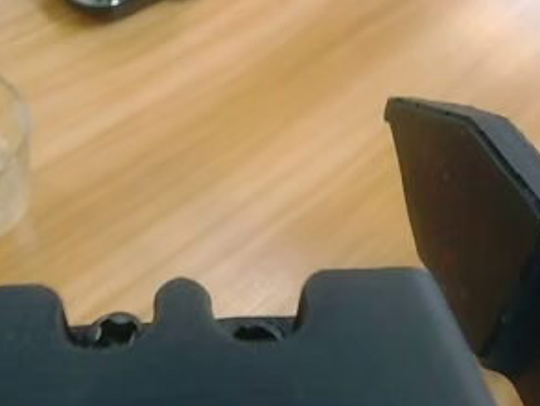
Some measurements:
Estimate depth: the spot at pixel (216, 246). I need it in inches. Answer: About 14.0 in.
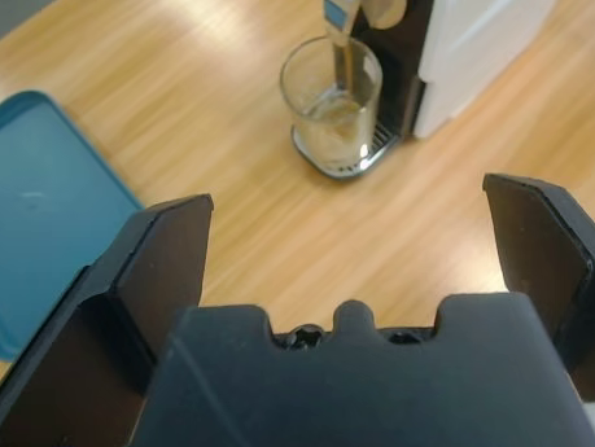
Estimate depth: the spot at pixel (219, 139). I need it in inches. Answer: About 15.4 in.
